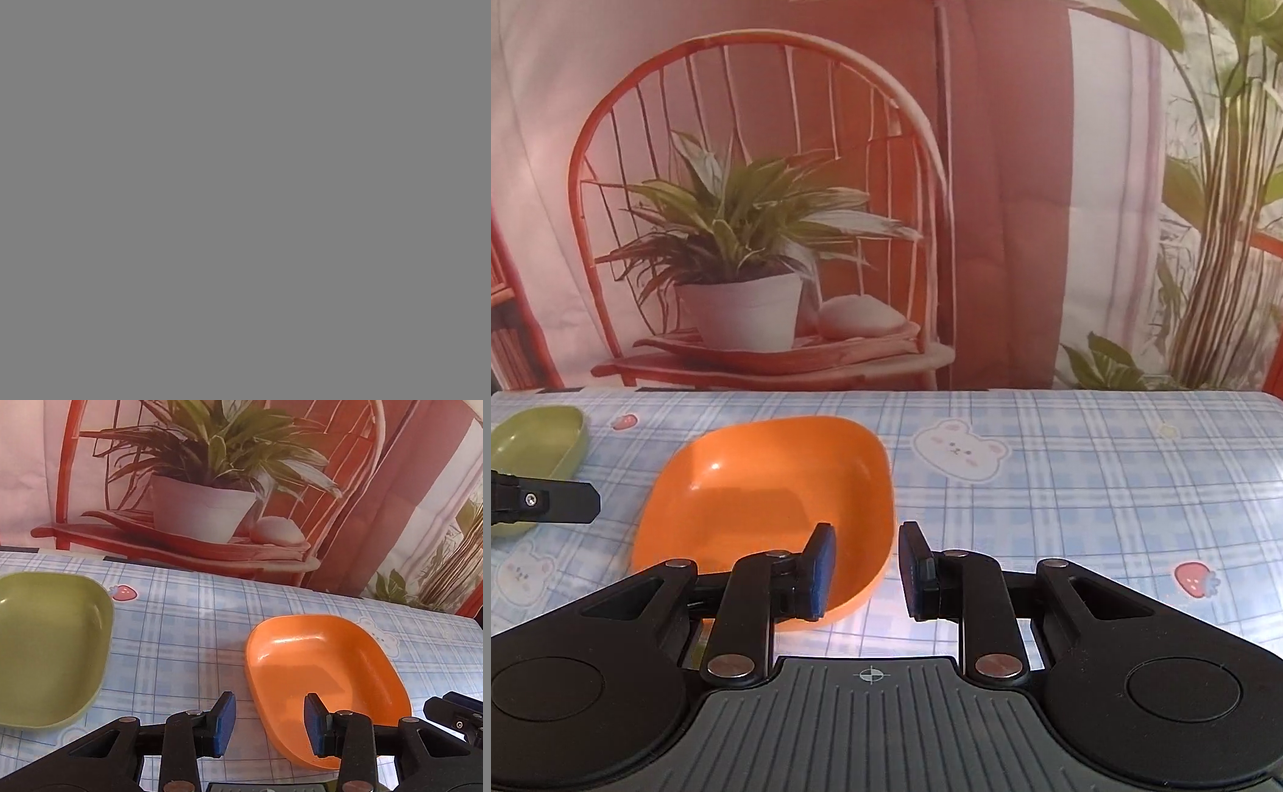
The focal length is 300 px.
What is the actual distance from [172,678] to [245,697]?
0.06 metres

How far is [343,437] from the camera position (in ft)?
1.13

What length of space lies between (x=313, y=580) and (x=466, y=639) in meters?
0.30

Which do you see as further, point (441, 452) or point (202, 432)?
point (441, 452)

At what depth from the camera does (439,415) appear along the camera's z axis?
307 mm

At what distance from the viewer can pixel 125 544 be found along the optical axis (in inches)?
16.72

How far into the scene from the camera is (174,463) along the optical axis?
353 millimetres

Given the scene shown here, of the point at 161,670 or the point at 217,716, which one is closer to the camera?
the point at 217,716

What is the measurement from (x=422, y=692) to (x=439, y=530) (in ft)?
1.07

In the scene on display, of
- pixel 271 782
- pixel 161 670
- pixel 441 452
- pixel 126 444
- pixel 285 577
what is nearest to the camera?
pixel 271 782

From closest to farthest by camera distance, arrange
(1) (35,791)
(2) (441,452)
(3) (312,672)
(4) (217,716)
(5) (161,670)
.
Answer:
1. (1) (35,791)
2. (4) (217,716)
3. (5) (161,670)
4. (3) (312,672)
5. (2) (441,452)

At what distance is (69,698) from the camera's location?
0.645 feet

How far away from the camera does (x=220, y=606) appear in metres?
0.32

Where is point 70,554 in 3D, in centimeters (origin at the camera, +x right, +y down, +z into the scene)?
(-20.6, -5.4, 32.3)

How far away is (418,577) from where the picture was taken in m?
0.55

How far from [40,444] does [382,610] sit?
0.53 meters

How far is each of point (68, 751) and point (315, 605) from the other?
327mm

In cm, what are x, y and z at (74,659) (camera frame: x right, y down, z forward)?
(-14.0, 4.9, 22.2)

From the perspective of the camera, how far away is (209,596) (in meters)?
0.33

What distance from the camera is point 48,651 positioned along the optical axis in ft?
0.72

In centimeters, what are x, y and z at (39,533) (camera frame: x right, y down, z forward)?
(-31.3, -10.3, 38.7)

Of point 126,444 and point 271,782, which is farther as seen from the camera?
point 126,444

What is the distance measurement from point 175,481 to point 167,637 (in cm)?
21.4
